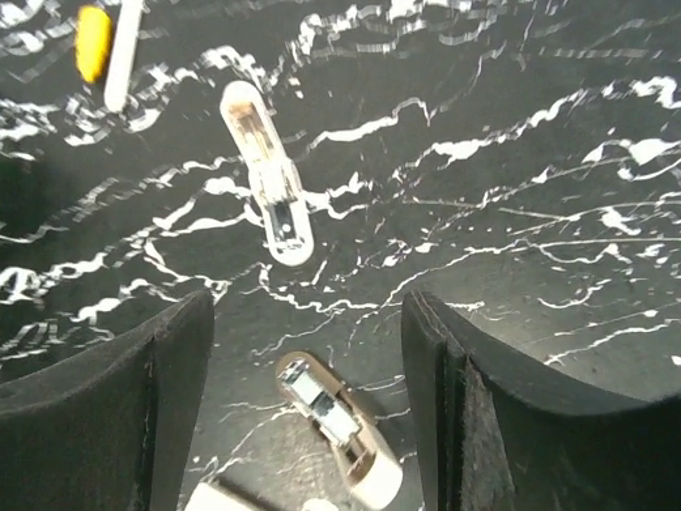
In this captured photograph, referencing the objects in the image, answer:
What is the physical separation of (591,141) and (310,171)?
0.177 meters

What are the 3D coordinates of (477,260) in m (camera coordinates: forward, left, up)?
(0.306, -0.081, -0.003)

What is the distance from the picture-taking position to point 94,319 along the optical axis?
0.347 metres

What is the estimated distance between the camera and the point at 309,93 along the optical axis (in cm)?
36.1

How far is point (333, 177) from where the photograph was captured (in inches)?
13.37

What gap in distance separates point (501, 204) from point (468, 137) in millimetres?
50

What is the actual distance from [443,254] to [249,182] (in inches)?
5.52

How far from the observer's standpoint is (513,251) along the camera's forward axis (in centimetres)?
30.3

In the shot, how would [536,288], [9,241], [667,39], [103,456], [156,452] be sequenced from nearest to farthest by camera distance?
[103,456] → [156,452] → [536,288] → [667,39] → [9,241]

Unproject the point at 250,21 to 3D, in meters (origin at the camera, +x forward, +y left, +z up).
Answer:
(0.389, 0.069, 0.180)

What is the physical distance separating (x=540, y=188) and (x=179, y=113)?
10.20 inches

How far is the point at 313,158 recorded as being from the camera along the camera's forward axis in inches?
13.62

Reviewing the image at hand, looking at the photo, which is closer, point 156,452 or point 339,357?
point 156,452

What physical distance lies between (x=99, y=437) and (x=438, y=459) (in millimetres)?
63

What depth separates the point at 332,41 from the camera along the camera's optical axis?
0.368 m

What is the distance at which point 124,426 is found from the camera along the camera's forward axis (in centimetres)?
8.2

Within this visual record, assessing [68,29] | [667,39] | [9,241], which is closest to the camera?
[667,39]

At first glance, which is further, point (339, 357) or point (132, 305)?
point (132, 305)

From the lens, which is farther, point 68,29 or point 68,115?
point 68,29

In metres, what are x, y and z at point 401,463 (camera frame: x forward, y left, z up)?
(0.285, -0.034, -0.114)

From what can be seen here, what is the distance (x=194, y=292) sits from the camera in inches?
13.30

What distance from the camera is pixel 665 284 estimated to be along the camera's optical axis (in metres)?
0.282

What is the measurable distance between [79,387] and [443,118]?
0.984 ft
